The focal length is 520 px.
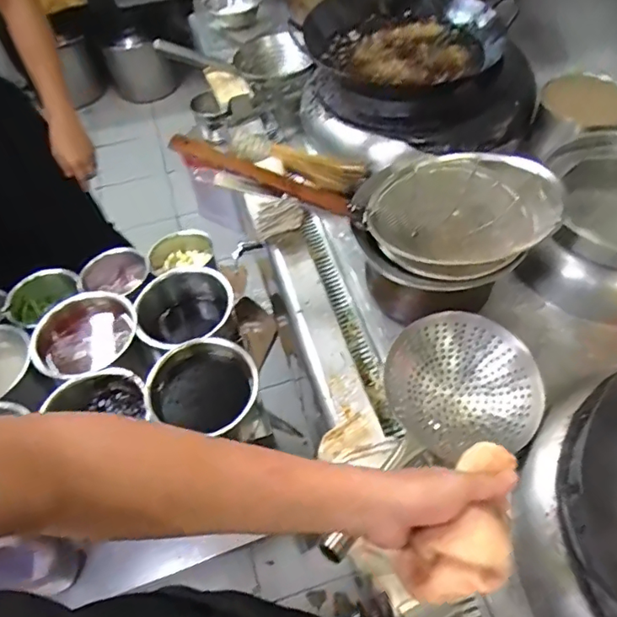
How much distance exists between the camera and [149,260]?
0.934m

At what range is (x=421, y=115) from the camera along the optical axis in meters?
1.070

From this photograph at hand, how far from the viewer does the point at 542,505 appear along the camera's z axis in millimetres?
672

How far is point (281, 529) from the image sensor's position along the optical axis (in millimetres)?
405

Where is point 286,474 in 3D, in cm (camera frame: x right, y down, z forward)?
(-1.7, 12.5, 38.9)

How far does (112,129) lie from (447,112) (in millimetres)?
1729

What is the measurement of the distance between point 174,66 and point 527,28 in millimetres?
1451

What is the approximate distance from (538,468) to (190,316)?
60.6 centimetres

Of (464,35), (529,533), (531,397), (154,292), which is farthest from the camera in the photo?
(464,35)

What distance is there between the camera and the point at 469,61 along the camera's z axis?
1102mm

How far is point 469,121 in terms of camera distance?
106.8cm

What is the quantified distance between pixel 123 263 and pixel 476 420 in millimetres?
667

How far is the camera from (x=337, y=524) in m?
0.409

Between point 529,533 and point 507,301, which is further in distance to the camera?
point 507,301

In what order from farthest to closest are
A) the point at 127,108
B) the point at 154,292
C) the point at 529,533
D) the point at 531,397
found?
the point at 127,108, the point at 154,292, the point at 531,397, the point at 529,533

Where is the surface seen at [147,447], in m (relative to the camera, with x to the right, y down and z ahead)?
(-0.117, 0.101, 0.378)

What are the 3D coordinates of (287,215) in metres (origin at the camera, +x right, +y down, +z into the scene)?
(-0.041, -0.176, 0.980)

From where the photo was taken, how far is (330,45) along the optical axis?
1.138 m

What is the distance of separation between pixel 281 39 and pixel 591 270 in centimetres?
87.6

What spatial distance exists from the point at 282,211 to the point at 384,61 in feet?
1.320

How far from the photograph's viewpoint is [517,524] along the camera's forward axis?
685mm

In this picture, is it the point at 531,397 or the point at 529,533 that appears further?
the point at 531,397

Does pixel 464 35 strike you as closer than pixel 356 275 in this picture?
No
